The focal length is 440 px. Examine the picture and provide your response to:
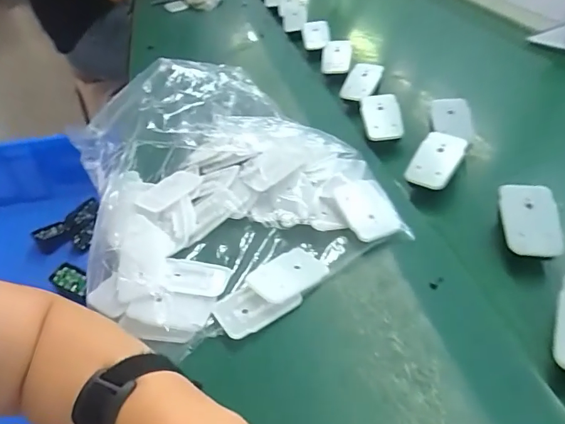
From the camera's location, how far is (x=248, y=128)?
0.454 m

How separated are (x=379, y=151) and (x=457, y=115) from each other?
9.4cm

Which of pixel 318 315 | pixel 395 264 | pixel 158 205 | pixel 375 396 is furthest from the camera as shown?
pixel 158 205

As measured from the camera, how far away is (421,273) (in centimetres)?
38.2

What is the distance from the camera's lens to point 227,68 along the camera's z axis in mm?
549

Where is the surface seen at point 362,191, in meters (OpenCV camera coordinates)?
(0.078, -0.020, 0.432)

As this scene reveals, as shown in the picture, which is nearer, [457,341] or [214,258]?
[457,341]

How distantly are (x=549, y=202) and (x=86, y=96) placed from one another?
133.9 cm

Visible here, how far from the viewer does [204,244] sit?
0.435m

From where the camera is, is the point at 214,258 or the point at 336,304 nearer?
the point at 336,304

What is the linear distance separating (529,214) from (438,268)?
0.087 m

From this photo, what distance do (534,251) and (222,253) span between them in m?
0.269

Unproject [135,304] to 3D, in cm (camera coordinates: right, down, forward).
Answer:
(-12.3, 7.7, 37.0)

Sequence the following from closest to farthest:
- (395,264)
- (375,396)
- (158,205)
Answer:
(375,396), (395,264), (158,205)

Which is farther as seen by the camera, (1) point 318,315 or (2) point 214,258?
(2) point 214,258

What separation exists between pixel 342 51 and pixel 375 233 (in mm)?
364

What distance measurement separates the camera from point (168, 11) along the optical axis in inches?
38.14

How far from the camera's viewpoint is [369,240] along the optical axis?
1.327 feet

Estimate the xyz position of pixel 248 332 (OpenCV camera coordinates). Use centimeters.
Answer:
(-2.7, 9.4, 34.8)

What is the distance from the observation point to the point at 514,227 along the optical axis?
1.227 feet

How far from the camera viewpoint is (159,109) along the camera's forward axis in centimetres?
47.0

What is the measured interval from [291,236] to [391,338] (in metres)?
0.137

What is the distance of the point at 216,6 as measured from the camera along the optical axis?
3.047ft
